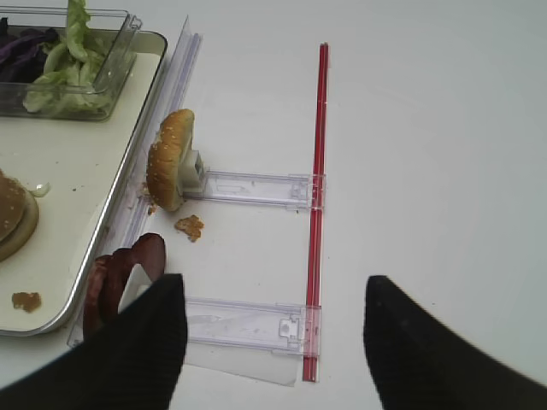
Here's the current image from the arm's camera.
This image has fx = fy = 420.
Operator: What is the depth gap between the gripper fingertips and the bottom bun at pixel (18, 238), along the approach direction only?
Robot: The bottom bun at pixel (18, 238) is 22.2 centimeters ahead.
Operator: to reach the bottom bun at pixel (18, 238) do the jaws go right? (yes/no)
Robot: no
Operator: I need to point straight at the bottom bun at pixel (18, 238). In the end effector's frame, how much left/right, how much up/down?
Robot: The alignment correction needed for the bottom bun at pixel (18, 238) in the end effector's frame is 21.8 centimeters left and 9.5 centimeters down.
